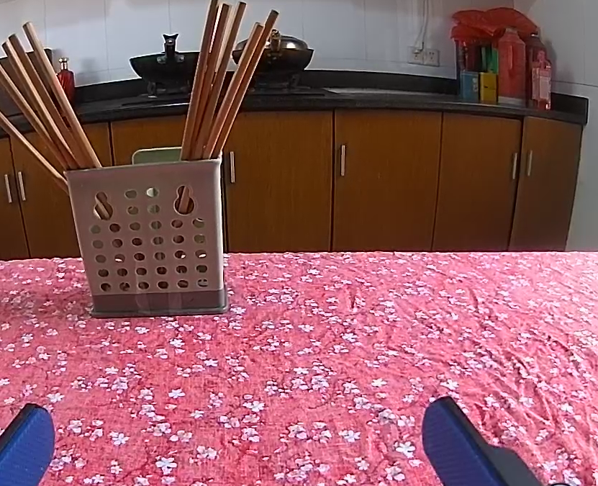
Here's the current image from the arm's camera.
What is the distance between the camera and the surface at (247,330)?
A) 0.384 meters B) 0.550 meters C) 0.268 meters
A

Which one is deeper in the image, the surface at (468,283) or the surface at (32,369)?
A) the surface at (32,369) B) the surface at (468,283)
B

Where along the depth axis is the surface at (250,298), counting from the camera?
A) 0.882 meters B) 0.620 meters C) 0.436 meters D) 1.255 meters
C

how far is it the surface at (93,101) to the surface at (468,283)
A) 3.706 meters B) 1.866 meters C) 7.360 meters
B

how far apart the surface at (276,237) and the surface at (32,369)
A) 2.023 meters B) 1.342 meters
B

